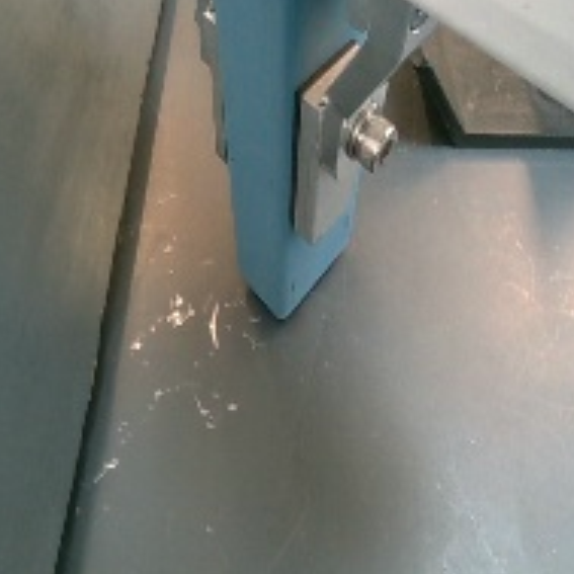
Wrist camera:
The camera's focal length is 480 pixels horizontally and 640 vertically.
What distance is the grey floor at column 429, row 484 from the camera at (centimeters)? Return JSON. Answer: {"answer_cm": 16.0}
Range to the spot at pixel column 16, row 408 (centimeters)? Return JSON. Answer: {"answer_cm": 13.9}
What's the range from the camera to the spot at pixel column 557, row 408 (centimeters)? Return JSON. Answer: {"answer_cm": 17.2}
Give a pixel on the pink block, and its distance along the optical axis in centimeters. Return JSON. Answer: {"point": null, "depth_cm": null}
